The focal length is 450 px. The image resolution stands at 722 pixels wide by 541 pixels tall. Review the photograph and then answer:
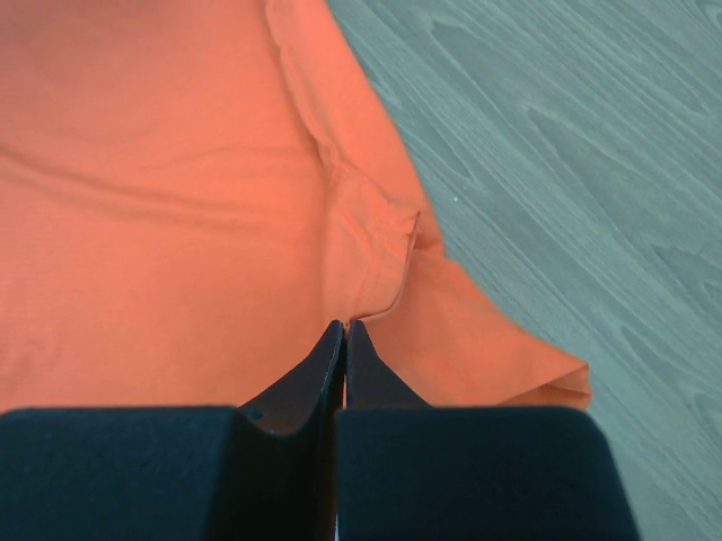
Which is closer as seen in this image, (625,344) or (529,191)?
(625,344)

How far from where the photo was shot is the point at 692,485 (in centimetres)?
26.9

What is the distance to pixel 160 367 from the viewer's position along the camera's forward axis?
11.88 inches

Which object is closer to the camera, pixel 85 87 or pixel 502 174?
pixel 502 174

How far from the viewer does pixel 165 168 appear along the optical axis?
33.8 cm

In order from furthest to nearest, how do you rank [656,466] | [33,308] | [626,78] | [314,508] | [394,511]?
[626,78], [33,308], [656,466], [314,508], [394,511]

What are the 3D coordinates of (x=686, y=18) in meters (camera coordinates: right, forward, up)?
(0.257, 0.351, 0.203)

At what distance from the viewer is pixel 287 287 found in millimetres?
308

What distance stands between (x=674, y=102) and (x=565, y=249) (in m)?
0.150

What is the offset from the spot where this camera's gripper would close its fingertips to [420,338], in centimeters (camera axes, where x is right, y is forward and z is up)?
(4.1, 13.0, -2.1)

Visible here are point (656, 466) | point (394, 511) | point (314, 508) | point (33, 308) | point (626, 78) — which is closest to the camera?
point (394, 511)

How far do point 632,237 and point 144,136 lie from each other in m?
0.370

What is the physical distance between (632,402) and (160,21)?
0.462 m

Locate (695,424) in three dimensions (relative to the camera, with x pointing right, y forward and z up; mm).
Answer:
(209, 277, -95)

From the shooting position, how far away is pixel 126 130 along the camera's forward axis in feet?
1.142

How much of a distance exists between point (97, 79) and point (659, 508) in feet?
1.666

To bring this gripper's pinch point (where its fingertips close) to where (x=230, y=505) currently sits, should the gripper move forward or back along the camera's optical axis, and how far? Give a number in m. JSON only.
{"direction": "back", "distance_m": 0.112}

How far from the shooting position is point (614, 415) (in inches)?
11.04

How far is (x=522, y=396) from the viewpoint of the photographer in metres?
0.274

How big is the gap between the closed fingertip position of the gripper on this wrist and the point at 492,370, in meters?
0.153

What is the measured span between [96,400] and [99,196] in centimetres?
15.0

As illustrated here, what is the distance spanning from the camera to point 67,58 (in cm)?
36.9

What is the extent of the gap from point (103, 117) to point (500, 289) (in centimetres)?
33.3

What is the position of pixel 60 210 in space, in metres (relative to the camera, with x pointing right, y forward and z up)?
(-0.230, 0.335, 0.048)

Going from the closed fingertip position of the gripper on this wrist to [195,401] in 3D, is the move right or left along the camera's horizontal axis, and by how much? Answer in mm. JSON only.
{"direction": "left", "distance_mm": 106}

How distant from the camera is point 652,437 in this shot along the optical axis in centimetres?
27.6

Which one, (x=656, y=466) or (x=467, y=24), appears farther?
(x=467, y=24)
